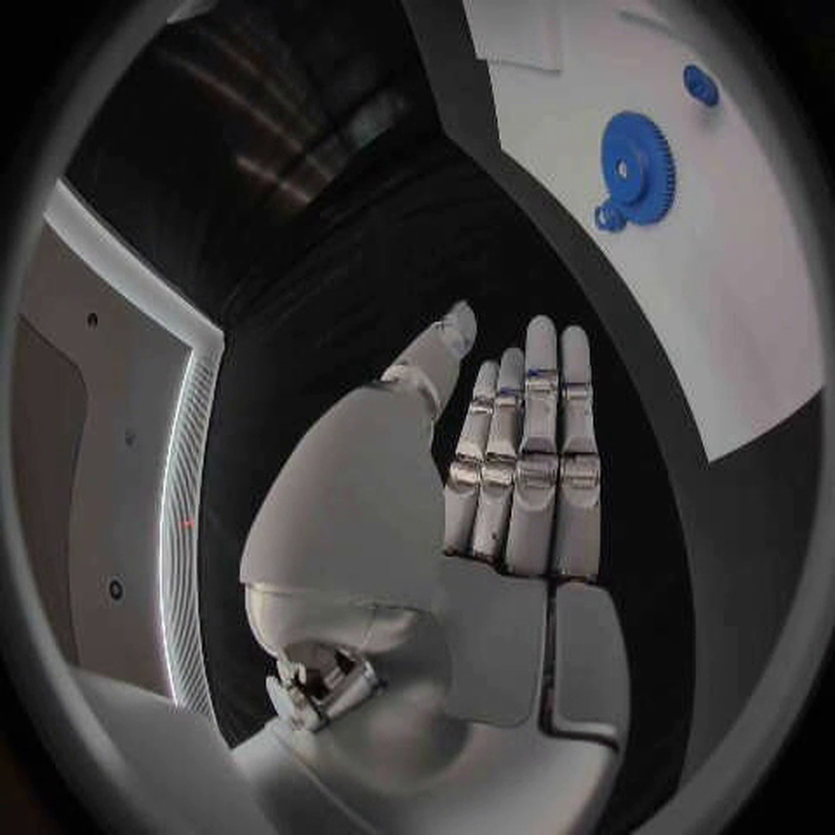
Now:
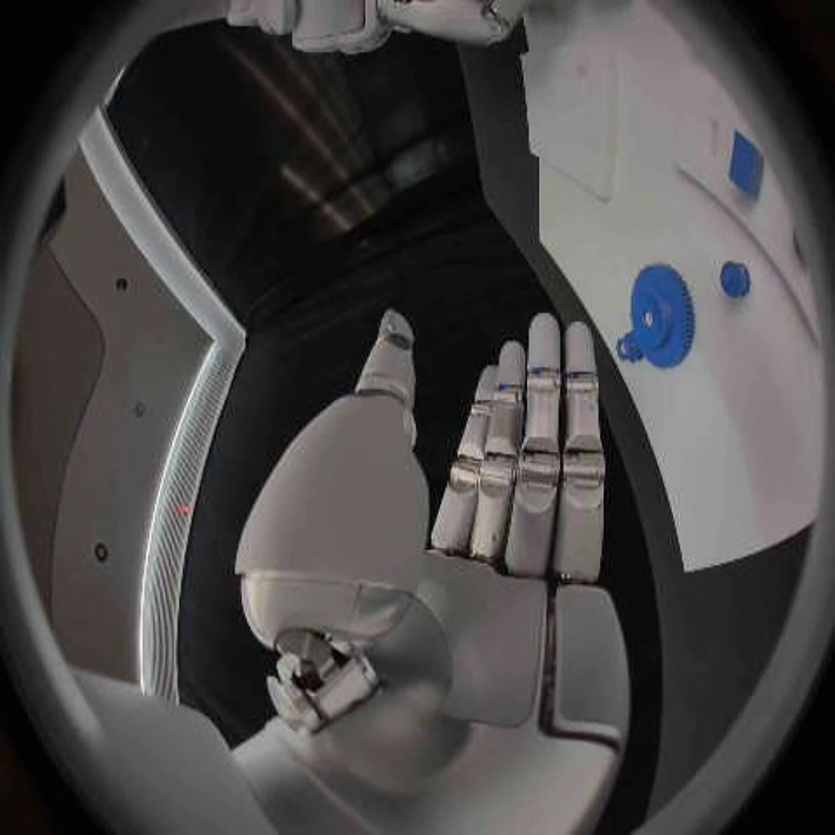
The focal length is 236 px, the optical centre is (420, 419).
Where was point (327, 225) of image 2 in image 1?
[288, 202]
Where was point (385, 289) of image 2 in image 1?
[357, 252]
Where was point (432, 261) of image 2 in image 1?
[401, 214]
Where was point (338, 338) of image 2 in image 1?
[314, 311]
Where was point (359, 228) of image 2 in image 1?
[320, 198]
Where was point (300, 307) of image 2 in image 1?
[273, 291]
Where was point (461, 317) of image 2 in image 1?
[436, 262]
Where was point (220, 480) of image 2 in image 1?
[218, 485]
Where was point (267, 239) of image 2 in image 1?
[230, 231]
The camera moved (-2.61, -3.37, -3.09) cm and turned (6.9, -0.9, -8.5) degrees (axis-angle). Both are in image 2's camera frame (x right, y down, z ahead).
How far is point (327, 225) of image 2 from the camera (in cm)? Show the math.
In image 1: (288, 202)
Lens distortion: too large to triangulate
Estimated depth ≈ 109.3 cm
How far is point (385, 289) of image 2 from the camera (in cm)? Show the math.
In image 1: (357, 252)
Lens distortion: too large to triangulate
Estimated depth ≈ 109.3 cm
